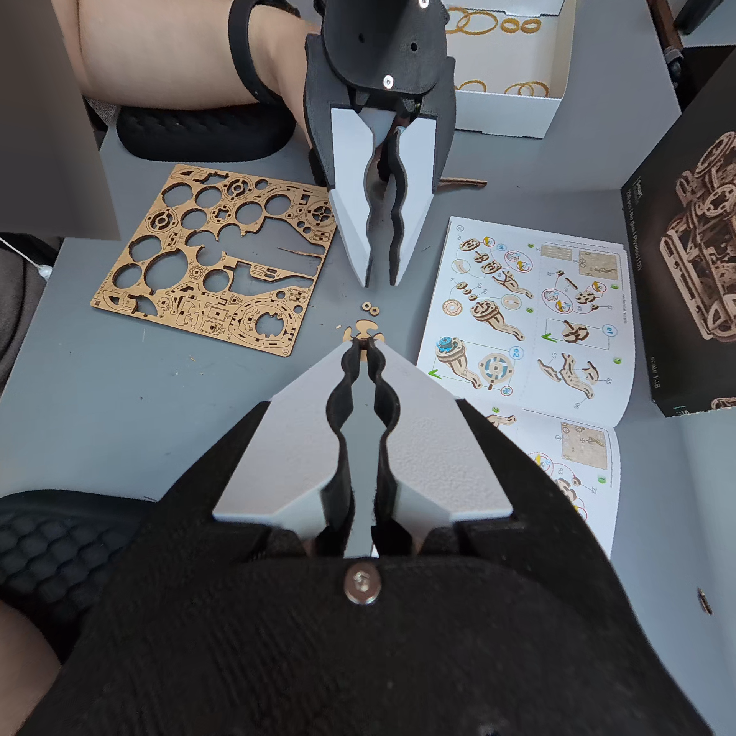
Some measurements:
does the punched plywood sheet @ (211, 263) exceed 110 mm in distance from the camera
Yes
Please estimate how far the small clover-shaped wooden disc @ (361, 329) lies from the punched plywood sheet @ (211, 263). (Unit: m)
Roughly 0.151 m in a straight line.
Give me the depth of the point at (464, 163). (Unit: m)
Approximately 0.290 m.
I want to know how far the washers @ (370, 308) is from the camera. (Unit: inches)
The depth is 9.9 in.
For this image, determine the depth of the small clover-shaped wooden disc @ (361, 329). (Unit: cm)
24.8 cm.
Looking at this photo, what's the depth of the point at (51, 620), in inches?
That's 7.3 in.
